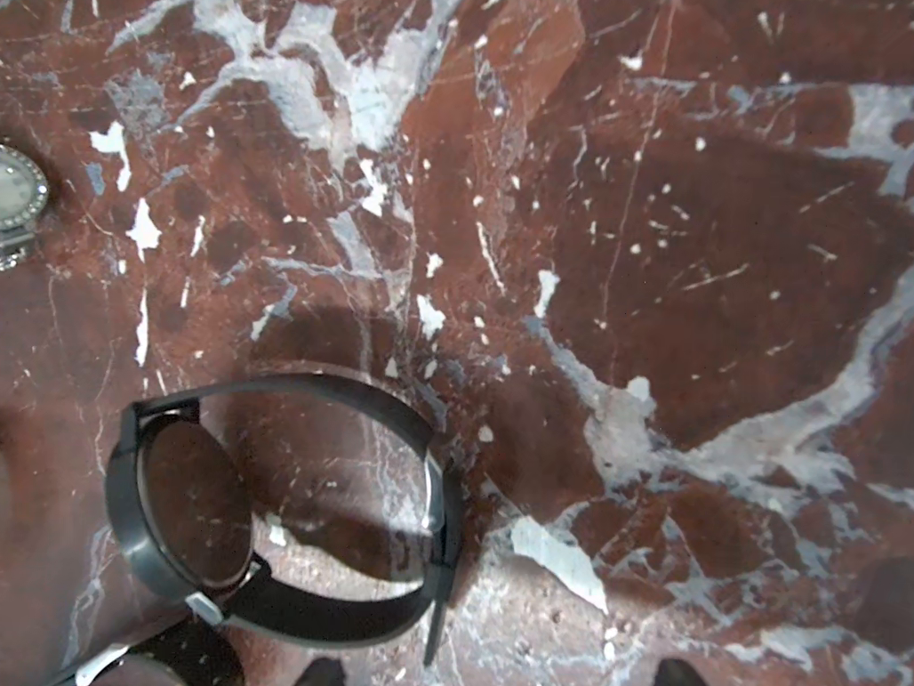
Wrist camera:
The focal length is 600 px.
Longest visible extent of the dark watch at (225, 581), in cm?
The overall length of the dark watch at (225, 581) works out to 7.5 centimeters.
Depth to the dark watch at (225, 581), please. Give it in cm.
The depth of the dark watch at (225, 581) is 13.3 centimeters.
